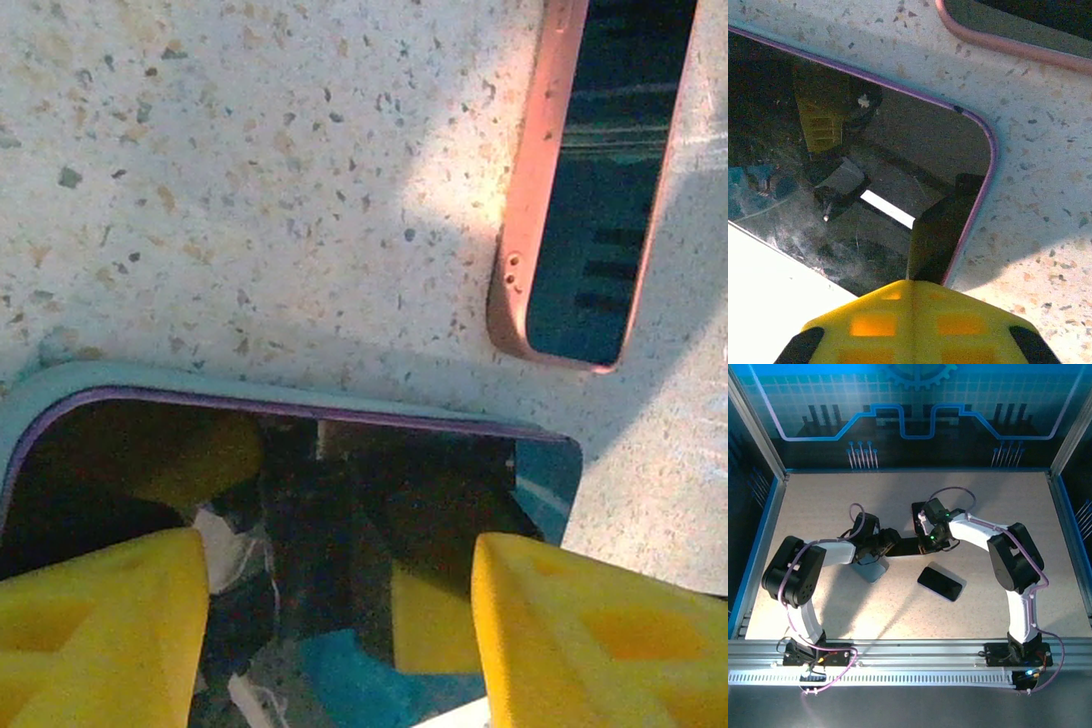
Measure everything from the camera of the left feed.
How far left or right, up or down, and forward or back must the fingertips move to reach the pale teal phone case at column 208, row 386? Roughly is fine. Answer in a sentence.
The move is 2 cm to the left, 2 cm up and 2 cm forward.
